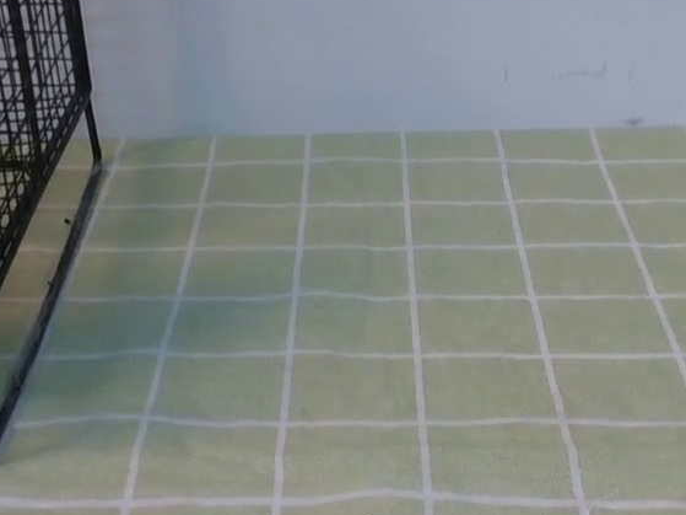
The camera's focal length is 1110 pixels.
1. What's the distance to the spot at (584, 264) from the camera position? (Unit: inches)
19.3
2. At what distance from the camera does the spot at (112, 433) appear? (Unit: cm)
38.3
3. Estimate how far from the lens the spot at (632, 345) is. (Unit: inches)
17.2
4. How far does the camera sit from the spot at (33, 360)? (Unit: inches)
16.5
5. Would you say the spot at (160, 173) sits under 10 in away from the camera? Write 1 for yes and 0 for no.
0
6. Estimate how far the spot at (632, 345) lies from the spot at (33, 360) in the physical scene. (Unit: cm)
23.2
